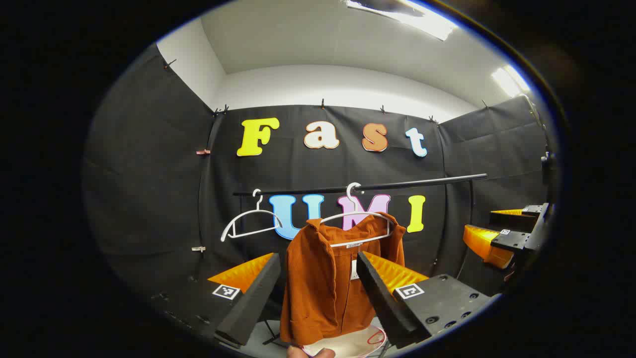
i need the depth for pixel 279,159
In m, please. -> roughly 1.035 metres
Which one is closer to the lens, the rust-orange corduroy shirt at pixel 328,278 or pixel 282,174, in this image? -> the rust-orange corduroy shirt at pixel 328,278
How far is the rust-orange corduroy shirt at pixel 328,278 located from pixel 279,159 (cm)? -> roughly 88.2 centimetres
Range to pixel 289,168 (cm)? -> roughly 102.3 centimetres
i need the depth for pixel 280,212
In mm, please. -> roughly 907 millimetres
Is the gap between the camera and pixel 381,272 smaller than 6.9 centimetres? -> no
